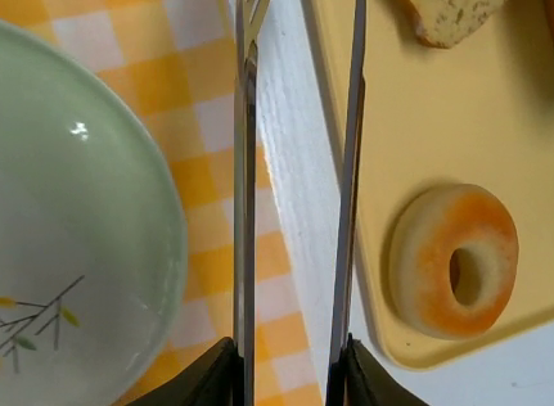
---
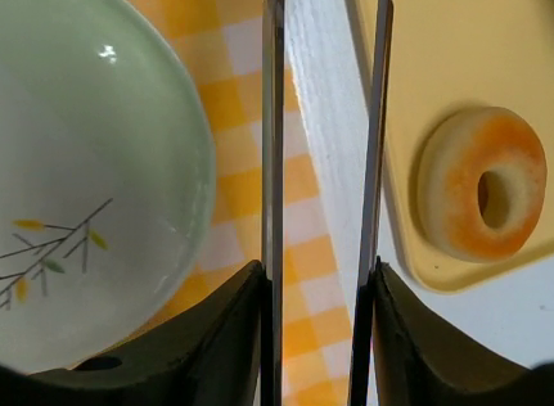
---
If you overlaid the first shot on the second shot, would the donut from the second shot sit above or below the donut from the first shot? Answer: above
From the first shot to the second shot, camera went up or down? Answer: down
